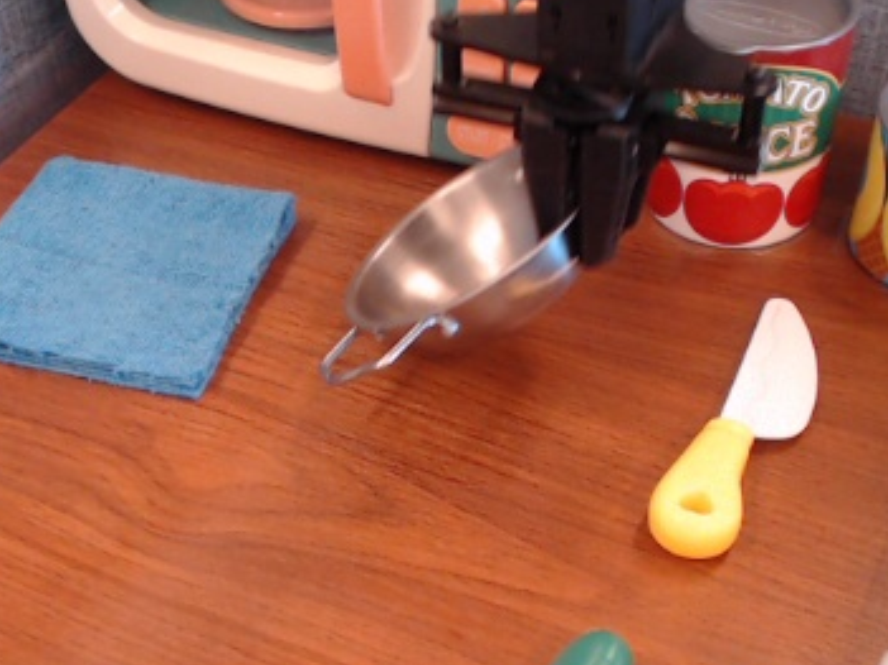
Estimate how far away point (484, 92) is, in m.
0.461
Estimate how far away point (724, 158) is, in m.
0.438
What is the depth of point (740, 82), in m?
0.422
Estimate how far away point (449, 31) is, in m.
0.451
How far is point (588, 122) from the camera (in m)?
0.451
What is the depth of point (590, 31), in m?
0.423
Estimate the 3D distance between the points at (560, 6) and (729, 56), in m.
0.051
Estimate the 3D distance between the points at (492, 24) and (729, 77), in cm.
7.4
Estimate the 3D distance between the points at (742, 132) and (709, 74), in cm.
1.9
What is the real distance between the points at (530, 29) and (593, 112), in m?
0.031
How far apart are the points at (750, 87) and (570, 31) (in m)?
0.052
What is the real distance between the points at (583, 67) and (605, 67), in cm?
0.7
